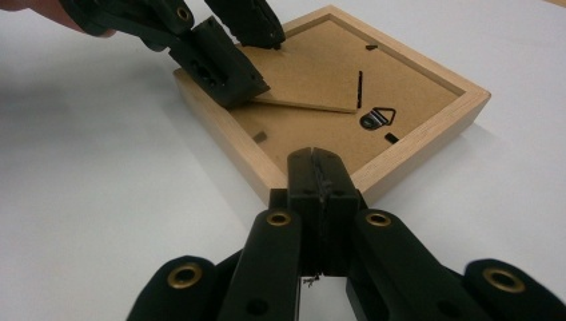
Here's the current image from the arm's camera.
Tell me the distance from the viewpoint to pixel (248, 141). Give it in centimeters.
13.2 cm or so.
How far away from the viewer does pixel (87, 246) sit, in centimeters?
Looks like 13.6 cm.
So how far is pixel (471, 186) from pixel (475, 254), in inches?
About 1.4 in apart.
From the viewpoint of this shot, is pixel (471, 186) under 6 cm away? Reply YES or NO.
NO.
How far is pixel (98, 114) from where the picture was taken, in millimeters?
Pixel (98, 114) sits about 189 mm away.
